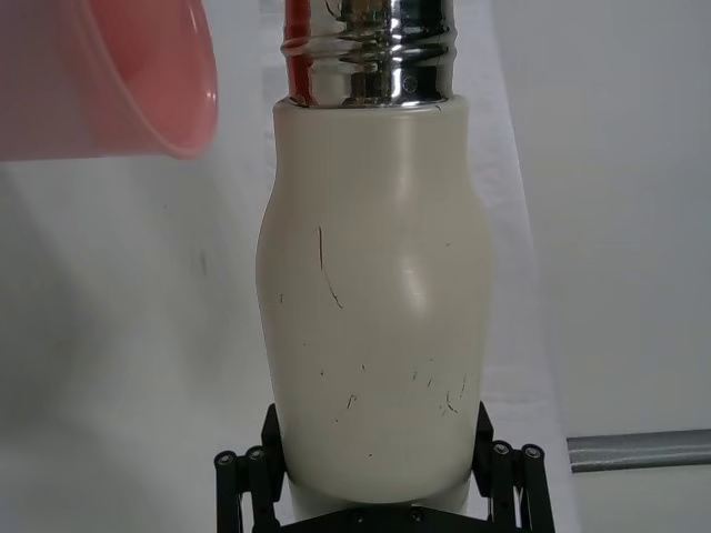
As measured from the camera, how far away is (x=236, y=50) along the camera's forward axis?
16.72 inches

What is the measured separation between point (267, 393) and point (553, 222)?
46.3 cm

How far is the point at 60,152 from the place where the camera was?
10.9 centimetres

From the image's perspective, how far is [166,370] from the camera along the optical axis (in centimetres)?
24.8

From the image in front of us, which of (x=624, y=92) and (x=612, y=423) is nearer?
(x=624, y=92)

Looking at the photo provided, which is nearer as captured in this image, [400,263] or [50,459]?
[400,263]

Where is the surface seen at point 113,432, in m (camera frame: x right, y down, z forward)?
(-0.112, 0.073, 0.198)

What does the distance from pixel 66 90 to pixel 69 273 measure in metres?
0.118

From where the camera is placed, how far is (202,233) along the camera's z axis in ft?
1.034

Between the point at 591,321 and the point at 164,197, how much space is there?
61.1 cm

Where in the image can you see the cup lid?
[123,78]

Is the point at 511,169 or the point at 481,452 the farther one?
the point at 511,169

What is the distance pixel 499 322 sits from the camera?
0.499 metres

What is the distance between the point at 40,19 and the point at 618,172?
69.4cm

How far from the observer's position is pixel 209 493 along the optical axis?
0.284 m

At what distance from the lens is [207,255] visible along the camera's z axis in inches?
12.53

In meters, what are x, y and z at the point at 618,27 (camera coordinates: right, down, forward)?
(0.358, -0.341, 0.598)

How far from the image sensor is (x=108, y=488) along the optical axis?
19.0cm

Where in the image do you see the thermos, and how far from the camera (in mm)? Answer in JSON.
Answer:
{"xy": [377, 334], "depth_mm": 110}
